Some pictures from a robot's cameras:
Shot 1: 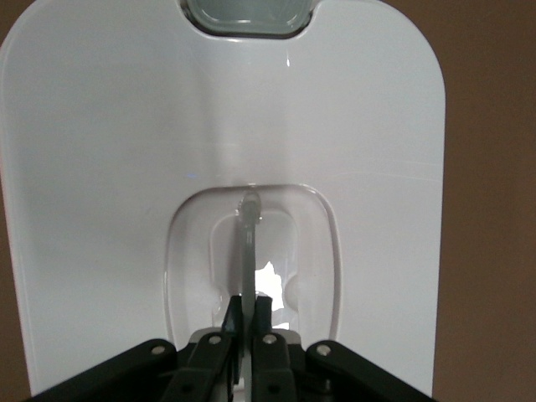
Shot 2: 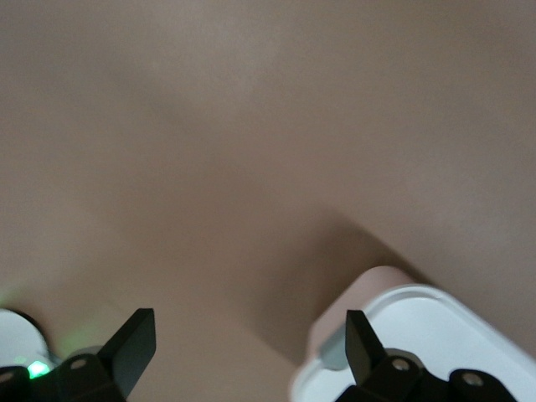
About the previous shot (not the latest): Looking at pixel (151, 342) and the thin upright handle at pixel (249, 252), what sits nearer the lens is pixel (151, 342).
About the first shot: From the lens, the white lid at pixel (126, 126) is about 155 millimeters away.
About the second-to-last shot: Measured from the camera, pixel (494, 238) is 380 millimeters away.
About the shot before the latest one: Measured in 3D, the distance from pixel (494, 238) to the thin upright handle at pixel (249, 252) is 352 millimeters.
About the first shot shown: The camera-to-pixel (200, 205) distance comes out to 167 millimeters.
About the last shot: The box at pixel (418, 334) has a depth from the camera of 359 millimeters.
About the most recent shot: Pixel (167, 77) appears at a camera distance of 481 millimeters.
